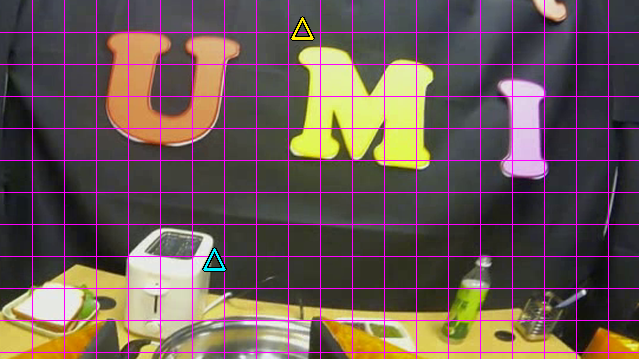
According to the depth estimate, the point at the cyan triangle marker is 89.3 centimeters from the camera.
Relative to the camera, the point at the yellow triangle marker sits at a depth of 90.6 centimeters.
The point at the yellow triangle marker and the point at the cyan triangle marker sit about 70.3 centimeters from each other.
